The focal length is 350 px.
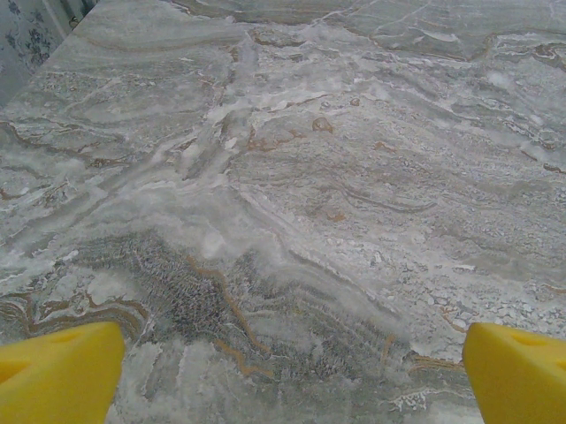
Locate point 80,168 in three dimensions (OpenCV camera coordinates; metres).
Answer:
(-0.130, -0.028, 0.216)

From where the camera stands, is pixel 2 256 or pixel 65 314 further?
pixel 2 256

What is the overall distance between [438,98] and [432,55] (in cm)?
5.8

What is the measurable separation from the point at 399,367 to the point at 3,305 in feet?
0.60

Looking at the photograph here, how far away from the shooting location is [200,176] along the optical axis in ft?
0.68

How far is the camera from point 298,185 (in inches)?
7.90

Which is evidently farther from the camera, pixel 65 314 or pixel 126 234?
pixel 126 234

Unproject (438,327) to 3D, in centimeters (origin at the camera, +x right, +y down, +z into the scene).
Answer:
(6.5, 5.0, 15.0)

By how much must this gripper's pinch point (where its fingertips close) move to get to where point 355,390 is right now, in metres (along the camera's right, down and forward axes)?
(0.025, 0.036, 0.043)

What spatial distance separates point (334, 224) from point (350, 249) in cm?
1.7

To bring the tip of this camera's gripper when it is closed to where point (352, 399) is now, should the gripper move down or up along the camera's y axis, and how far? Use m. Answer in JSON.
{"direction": "down", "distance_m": 0.038}

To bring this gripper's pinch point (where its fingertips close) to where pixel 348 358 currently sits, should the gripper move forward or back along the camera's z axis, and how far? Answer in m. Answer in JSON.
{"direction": "forward", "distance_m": 0.051}

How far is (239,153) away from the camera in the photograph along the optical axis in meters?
0.22

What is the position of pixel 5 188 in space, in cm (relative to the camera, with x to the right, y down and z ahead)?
(-17.1, -1.5, 20.8)

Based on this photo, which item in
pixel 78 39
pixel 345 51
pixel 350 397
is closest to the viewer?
pixel 350 397

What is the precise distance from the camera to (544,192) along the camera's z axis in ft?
0.63

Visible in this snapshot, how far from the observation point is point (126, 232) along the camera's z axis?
18.5cm

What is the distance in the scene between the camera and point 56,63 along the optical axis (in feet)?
0.96

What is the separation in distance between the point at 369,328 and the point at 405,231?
0.06m

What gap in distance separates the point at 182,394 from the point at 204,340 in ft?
0.07

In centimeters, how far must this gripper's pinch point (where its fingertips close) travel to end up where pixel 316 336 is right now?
6.0

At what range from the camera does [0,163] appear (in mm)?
221

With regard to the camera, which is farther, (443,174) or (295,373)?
(443,174)

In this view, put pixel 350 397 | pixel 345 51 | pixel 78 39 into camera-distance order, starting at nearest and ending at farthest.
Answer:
pixel 350 397
pixel 345 51
pixel 78 39

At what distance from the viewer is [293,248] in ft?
0.58

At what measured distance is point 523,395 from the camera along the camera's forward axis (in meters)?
0.07

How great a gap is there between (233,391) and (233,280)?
49mm
